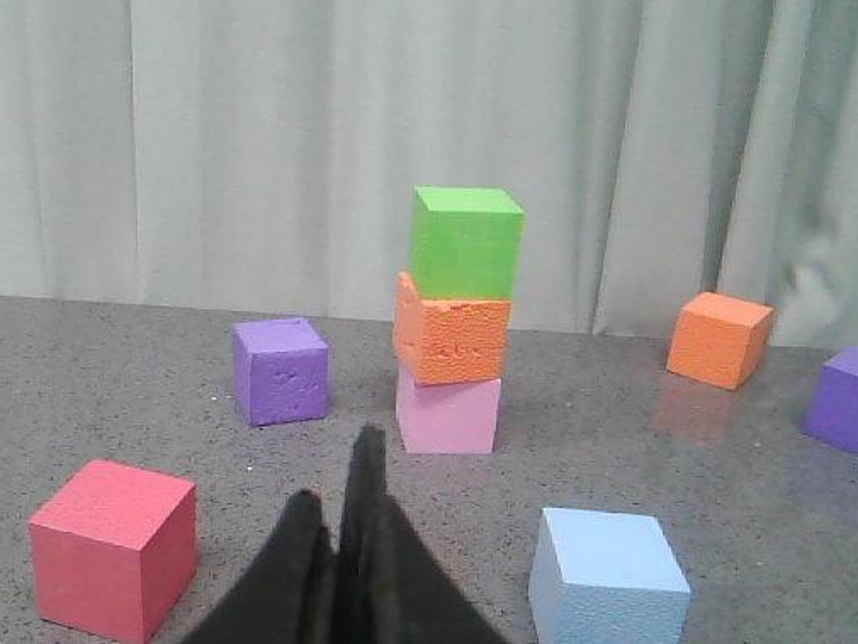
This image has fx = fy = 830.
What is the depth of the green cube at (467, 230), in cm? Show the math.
True size ≈ 7.5 cm
Edge pixels: (466, 297), (468, 188)
Size in pixels = √((468 - 466)² + (297 - 188)²) = 109 px
Distance = focal length × true size / size in pixels = 830 × 7.5 / 109 = 57.1 cm
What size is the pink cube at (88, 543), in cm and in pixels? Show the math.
True size ≈ 9.1 cm
Edge pixels: (29, 529), (194, 570)
Size in pixels = √((194 - 29)² + (570 - 529)²) = 170 px
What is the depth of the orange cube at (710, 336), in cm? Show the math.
True size ≈ 7.9 cm
Edge pixels: (676, 327), (762, 352)
Size in pixels = √((762 - 676)² + (352 - 327)²) = 90 px
Distance = focal length × true size / size in pixels = 830 × 7.9 / 90 = 72.9 cm
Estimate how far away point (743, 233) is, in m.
0.758
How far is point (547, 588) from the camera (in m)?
0.421
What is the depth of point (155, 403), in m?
0.640
